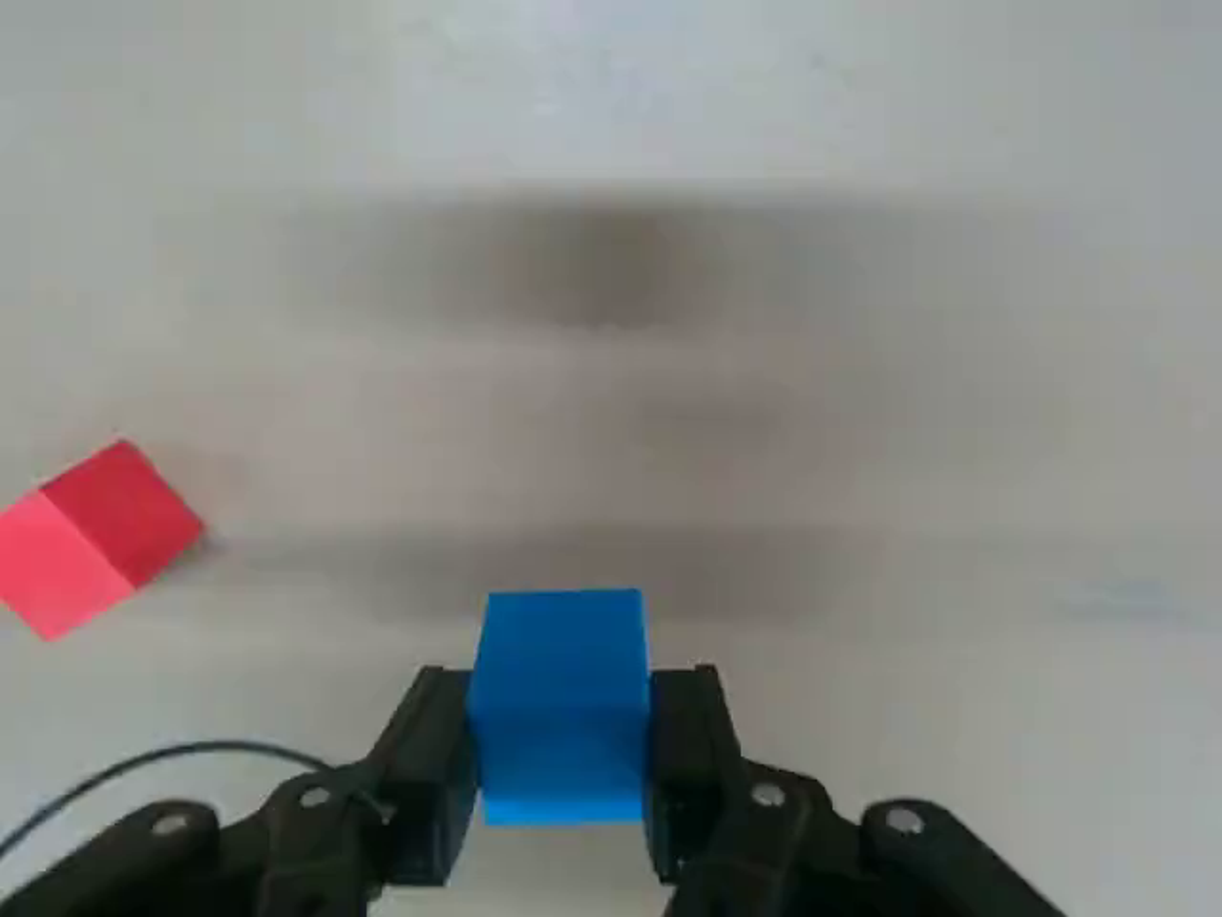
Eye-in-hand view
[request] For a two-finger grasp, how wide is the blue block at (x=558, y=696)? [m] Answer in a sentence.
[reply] From the image, the width of the blue block at (x=558, y=696) is estimated at 0.030 m.
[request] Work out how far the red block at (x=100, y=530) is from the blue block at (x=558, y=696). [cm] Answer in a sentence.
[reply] Taking depth into account, the red block at (x=100, y=530) and the blue block at (x=558, y=696) are 14.7 cm apart.
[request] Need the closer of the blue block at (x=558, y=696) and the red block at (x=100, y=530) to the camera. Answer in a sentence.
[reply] From the camera's viewpoint, the closer of the blue block at (x=558, y=696) and the red block at (x=100, y=530) is the blue block.
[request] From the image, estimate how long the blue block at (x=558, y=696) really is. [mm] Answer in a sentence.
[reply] The object referred to as the blue block at (x=558, y=696) is roughly 42 mm long.
